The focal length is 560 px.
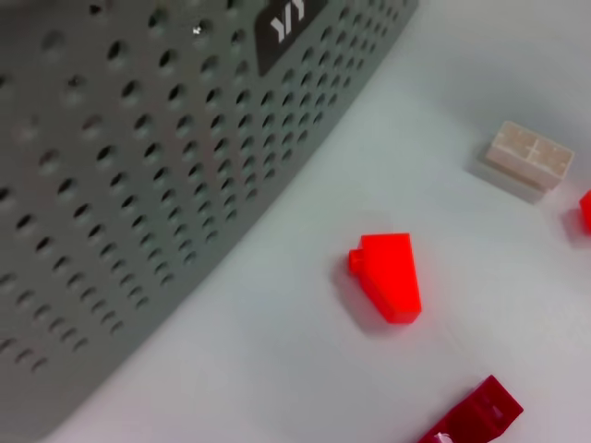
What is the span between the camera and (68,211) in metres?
0.116

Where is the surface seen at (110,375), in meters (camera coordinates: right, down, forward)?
(-0.060, 0.051, 0.190)

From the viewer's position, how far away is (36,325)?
0.131 meters

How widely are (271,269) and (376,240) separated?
0.043 metres

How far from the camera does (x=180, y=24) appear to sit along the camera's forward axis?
0.109 metres

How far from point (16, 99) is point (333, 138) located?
176mm

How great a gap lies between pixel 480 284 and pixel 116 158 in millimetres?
158

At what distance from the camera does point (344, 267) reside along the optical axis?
22.5 cm

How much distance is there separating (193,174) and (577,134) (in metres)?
0.190

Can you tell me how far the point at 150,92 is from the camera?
0.373 ft

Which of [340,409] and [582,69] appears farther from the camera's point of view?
[582,69]

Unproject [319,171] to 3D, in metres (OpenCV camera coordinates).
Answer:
(0.013, -0.024, 0.243)

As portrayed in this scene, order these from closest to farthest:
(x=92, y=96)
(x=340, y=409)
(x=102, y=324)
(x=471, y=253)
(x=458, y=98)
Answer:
(x=92, y=96), (x=102, y=324), (x=340, y=409), (x=471, y=253), (x=458, y=98)

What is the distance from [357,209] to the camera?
0.236 m

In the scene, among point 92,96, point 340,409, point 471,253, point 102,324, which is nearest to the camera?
point 92,96

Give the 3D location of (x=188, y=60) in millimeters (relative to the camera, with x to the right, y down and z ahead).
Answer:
(-21, -34, 118)

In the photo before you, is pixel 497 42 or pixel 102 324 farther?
pixel 497 42

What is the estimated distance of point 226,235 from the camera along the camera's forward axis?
0.197 metres

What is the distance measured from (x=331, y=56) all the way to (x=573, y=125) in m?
0.138

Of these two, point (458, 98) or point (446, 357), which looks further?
point (458, 98)

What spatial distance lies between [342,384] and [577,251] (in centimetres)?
11.2

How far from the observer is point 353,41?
197 millimetres

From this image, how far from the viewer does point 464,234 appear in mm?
233
